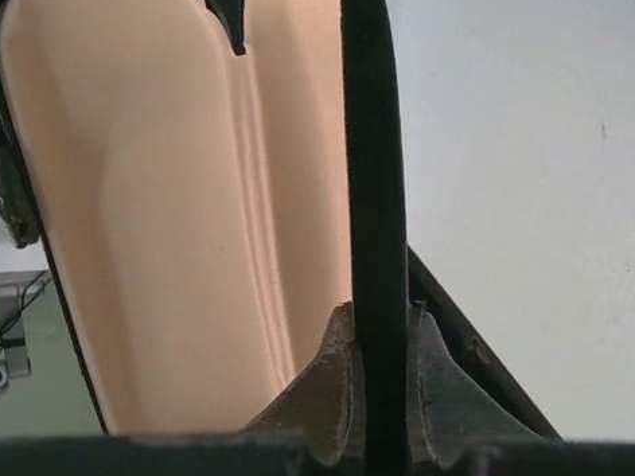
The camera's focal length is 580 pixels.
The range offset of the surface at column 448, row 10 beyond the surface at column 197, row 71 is 25.6 centimetres.
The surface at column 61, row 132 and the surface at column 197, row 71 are 3.6 centimetres apart.
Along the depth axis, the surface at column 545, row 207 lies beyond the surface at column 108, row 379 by 17.0 centimetres.
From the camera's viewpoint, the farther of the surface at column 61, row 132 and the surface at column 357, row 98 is the surface at column 61, row 132.
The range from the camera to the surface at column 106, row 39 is 14.6 centimetres.
